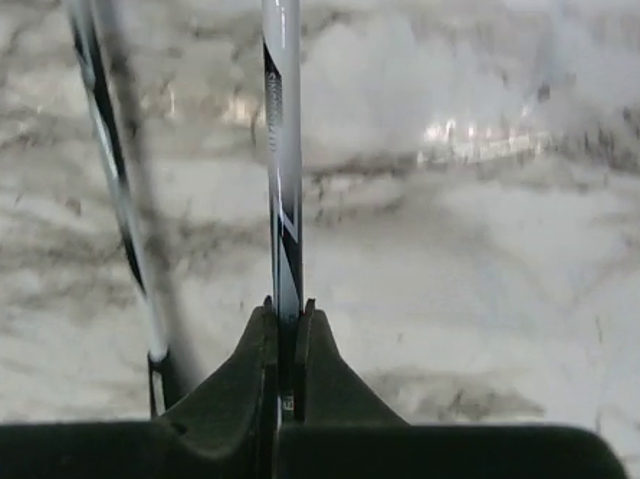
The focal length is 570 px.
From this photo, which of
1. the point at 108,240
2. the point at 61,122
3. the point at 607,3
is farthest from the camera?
the point at 108,240

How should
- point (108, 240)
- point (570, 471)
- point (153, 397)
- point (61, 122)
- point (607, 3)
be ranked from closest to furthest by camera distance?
point (570, 471)
point (607, 3)
point (61, 122)
point (108, 240)
point (153, 397)

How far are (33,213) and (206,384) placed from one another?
5.87 inches

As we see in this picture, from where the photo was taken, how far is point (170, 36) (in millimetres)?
169

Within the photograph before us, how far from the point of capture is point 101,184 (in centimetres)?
20.0

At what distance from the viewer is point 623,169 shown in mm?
178

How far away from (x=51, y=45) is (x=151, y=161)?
0.152 feet

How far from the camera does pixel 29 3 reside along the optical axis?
6.59 inches

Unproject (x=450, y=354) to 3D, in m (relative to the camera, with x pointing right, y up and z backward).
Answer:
(0.053, -0.046, -0.227)

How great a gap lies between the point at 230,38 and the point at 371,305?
109 millimetres

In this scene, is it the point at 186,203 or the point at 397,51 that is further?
the point at 186,203

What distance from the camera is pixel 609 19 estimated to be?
155 millimetres

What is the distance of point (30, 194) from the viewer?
0.205m

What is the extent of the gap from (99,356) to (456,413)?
159mm

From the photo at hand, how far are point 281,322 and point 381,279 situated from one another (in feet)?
0.287

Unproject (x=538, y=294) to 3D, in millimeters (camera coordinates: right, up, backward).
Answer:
(80, -20, -207)

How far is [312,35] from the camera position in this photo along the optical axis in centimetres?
16.5

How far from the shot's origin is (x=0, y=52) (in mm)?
177

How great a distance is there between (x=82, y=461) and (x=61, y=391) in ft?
0.862

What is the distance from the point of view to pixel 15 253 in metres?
0.221

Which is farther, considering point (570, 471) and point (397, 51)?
point (397, 51)

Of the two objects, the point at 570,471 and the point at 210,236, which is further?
the point at 210,236

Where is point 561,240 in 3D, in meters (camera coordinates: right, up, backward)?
(0.083, 0.000, -0.194)
